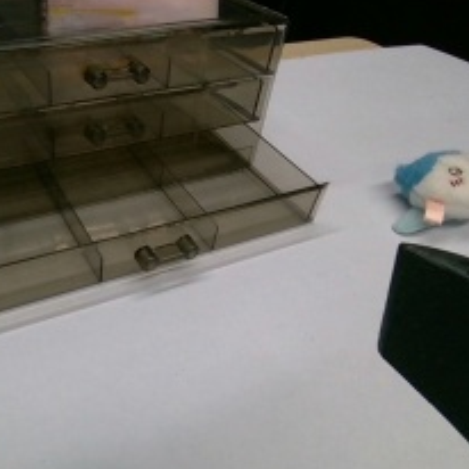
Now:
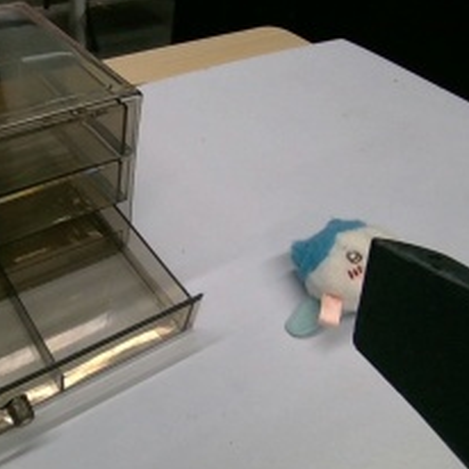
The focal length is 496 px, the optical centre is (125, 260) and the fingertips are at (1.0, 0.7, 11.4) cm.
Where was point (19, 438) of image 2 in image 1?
[182, 274]
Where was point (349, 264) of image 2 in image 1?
[451, 176]
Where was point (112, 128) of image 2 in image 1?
[256, 56]
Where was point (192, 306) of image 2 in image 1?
[319, 192]
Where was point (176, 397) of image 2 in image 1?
[305, 262]
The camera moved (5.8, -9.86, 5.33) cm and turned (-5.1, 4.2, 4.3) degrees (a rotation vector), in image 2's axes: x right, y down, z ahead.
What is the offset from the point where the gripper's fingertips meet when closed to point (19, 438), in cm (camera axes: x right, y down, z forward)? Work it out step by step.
Match in image 1: (182, 274)
Lens distortion: small
Without the rotation = (182, 274) rotated by (5.1, -4.2, -4.3) degrees = (145, 227)
Parallax in y = 227 − 438 = -211 px
Pixels from centre = 227 − 260 = -33 px
Depth = (focal length × move down − pixels from centre × move ahead) ÷ parallax = (496 × (-9.86) − (-33) × 5.33) ÷ (-211) = (-4890.56 − (-175.89)) ÷ (-211) = -4714.67 ÷ (-211) = 22.3 cm
Right of the camera = (x − centre x) × depth ÷ focal length = (19 − 125) × 22.3 ÷ 496 = -4.8 cm
Down from the camera = (y − centre y) × depth ÷ focal length = (438 − 260) × 22.3 ÷ 496 = 8.0 cm
Offset = (right, down, depth) − fingertips = (-4.8, 8.0, 22.3) − (1.0, 0.7, 11.4) = (-5.8, 7.3, 10.9) cm
Between the fingers? no
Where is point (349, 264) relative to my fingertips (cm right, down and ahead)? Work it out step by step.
Match in image 1: (451, 176)
Lens distortion: small
Without the rotation = (451, 176) rotated by (5.1, -4.2, -4.3) degrees = (399, 112)
Parallax in y = 112 − 264 = -152 px
Pixels from centre = 112 − 260 = -148 px
Depth = (focal length × move down − pixels from centre × move ahead) ÷ parallax = (496 × (-9.86) − (-148) × 5.33) ÷ (-152) = (-4890.56 − (-788.84)) ÷ (-152) = -4101.72 ÷ (-152) = 27.0 cm
Right of the camera = (x − centre x) × depth ÷ focal length = (349 − 125) × 27.0 ÷ 496 = 12.2 cm
Down from the camera = (y − centre y) × depth ÷ focal length = (264 − 260) × 27.0 ÷ 496 = 0.2 cm
Offset = (right, down, depth) − fingertips = (12.2, 0.2, 27.0) − (1.0, 0.7, 11.4) = (11.2, -0.5, 15.6) cm
Between the fingers? no
